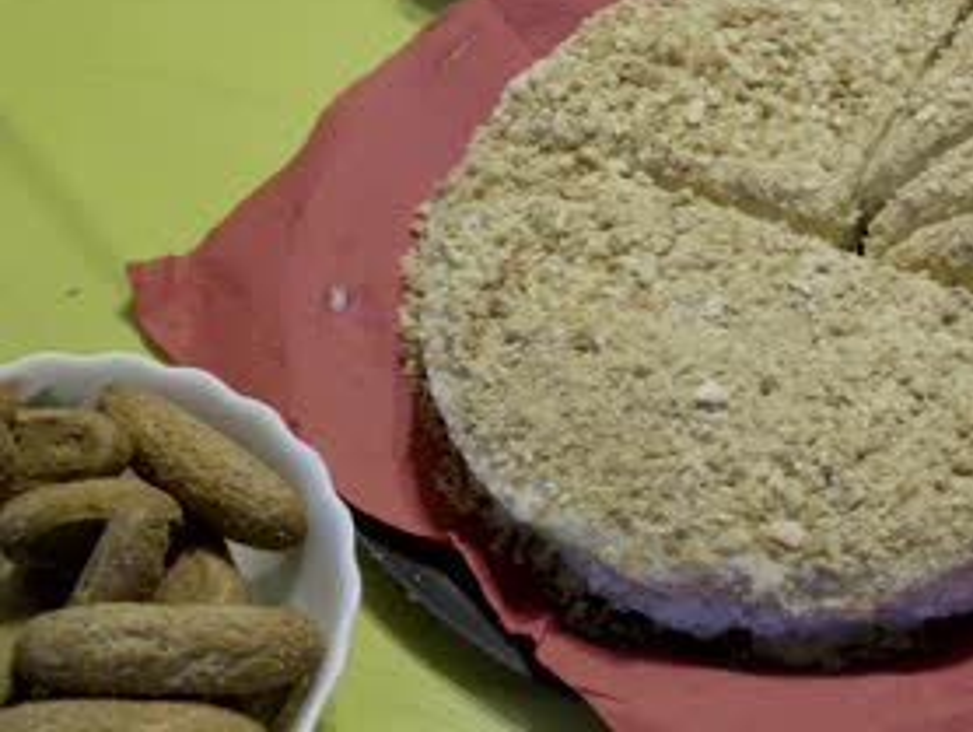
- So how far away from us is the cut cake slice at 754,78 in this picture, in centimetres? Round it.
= 85
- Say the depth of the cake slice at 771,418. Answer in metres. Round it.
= 0.76
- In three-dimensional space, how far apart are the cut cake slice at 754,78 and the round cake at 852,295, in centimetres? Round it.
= 9
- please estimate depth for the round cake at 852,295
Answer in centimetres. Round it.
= 80
